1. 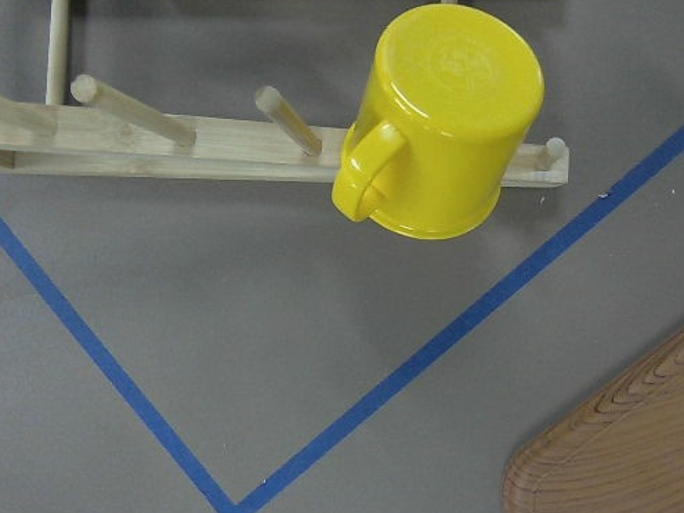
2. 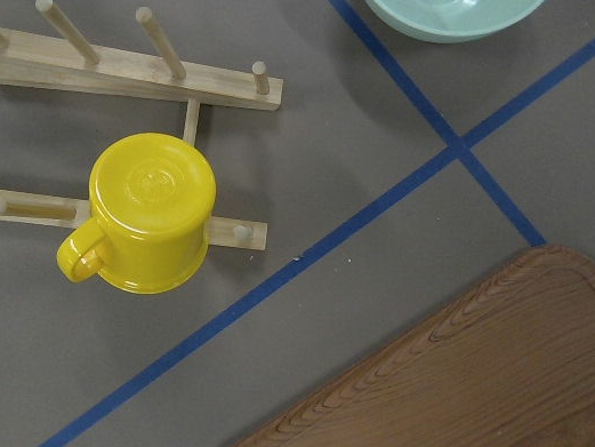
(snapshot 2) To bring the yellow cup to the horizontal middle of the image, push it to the right.
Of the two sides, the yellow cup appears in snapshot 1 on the right.
